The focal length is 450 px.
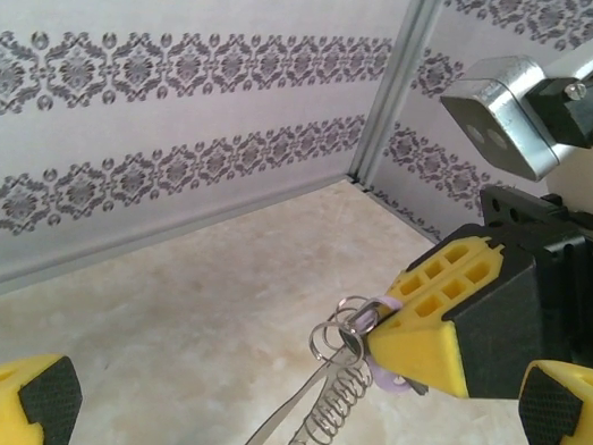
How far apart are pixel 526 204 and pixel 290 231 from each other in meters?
0.46

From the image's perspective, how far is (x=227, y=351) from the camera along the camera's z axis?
449 mm

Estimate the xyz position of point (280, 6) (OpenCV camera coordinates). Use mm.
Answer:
(-19, -255, 522)

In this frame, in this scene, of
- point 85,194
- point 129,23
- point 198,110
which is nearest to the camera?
point 129,23

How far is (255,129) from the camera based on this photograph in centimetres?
61.5

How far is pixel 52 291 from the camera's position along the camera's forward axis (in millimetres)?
452

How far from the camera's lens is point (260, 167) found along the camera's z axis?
2.188ft

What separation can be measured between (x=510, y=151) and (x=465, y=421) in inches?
14.98

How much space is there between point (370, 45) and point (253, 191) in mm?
287

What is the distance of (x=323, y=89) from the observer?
0.67 meters

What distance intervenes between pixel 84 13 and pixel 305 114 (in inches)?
13.90

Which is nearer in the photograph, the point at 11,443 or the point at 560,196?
the point at 11,443

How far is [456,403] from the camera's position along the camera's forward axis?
468 mm

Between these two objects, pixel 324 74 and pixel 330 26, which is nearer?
pixel 330 26

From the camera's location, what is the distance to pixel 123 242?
0.55 metres

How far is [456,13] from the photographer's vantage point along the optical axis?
0.67 meters

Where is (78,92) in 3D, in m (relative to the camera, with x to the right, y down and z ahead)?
(-0.205, -0.122, 0.415)

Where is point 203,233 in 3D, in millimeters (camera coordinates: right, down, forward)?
(-121, 14, 581)

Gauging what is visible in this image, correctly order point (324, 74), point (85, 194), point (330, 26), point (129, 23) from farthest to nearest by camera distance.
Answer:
point (324, 74)
point (330, 26)
point (85, 194)
point (129, 23)

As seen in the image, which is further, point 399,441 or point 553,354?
point 399,441

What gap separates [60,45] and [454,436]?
0.51 meters

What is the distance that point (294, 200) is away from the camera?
0.70 metres

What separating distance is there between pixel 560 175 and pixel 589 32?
20.19 inches
